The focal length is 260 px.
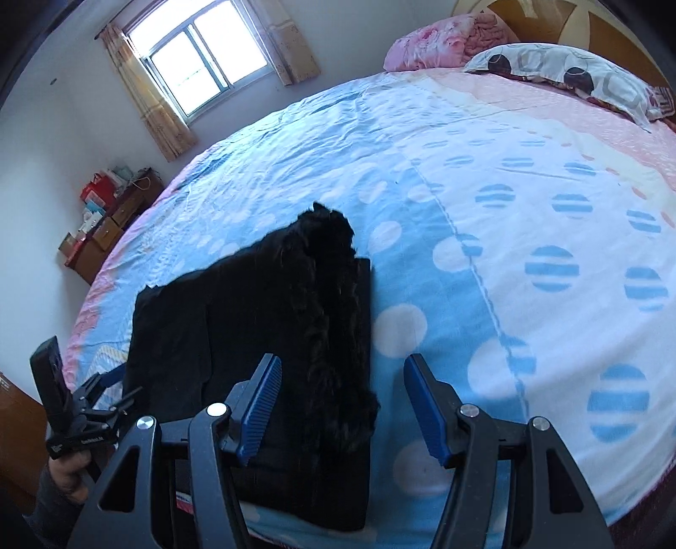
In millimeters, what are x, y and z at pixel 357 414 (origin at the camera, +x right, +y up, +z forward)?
(7, -54, 103)

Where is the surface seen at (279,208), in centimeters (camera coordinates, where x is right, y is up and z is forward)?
(-7.6, 10.2, 30.5)

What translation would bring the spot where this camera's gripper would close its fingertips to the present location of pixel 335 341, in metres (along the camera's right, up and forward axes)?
(-0.003, 0.014, -0.016)

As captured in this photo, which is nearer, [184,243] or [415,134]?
[415,134]

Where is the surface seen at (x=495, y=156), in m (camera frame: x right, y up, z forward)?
(0.138, 0.119, 0.179)

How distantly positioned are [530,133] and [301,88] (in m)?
2.188

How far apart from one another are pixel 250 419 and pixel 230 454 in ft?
0.051

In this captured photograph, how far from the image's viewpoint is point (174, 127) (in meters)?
1.657

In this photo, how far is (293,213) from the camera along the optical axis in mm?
281

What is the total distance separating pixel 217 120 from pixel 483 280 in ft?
8.441

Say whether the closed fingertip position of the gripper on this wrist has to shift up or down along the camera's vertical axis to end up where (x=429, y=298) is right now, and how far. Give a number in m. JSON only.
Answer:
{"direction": "up", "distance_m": 0.032}

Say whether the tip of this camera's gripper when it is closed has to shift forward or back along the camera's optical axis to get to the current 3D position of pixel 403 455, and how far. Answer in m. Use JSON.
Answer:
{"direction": "back", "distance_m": 0.032}

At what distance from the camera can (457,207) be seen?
6.27 inches

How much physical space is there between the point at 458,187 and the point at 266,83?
2.319 metres

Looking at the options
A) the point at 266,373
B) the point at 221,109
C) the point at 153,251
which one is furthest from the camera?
the point at 221,109

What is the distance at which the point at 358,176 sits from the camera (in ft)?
0.911

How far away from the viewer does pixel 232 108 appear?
1.737m

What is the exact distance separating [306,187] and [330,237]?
217mm

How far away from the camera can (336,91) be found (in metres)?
0.877

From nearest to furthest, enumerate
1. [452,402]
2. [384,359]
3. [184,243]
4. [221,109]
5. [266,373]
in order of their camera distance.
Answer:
[452,402] < [266,373] < [384,359] < [184,243] < [221,109]

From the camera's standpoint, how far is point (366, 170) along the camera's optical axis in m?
0.279

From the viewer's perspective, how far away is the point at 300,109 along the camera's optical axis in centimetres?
85.0

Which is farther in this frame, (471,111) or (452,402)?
(471,111)

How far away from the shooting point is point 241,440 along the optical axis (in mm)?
62

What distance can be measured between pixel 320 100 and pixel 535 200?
3.348 ft

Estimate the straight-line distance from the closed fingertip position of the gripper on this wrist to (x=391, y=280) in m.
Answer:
0.057

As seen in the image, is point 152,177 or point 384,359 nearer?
point 384,359
